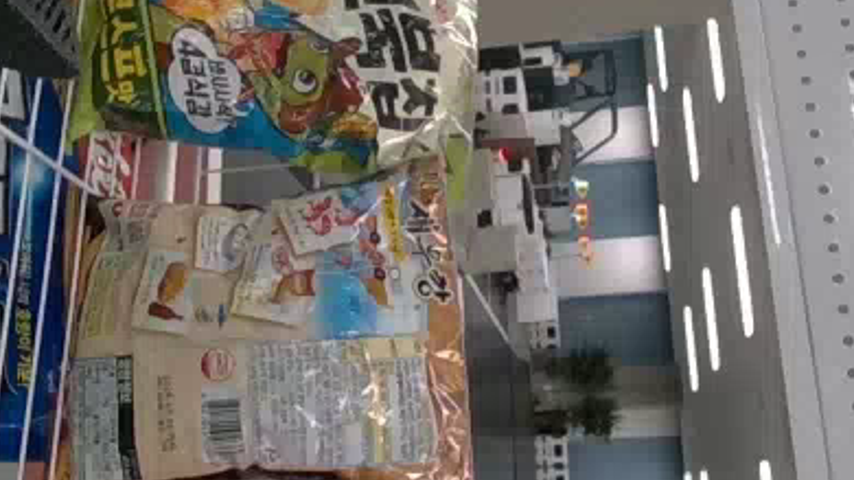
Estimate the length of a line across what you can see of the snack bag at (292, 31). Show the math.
Real size ≈ 21.8 cm
Edge pixels: (89, 3), (475, 57)
Size in the image = sqrt((475 - 89)^2 + (57 - 3)^2) = 390 px
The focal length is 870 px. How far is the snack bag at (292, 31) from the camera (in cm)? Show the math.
Distance from the camera = focal length * real size / size in the image = 870 * 21.8 / 390 = 48.6 cm
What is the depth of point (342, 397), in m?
0.40
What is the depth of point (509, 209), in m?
6.85
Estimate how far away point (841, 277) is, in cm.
43.1
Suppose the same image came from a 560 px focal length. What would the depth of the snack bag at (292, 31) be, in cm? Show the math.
Distance from the camera = focal length * real size / size in the image = 560 * 21.8 / 390 = 31.3 cm
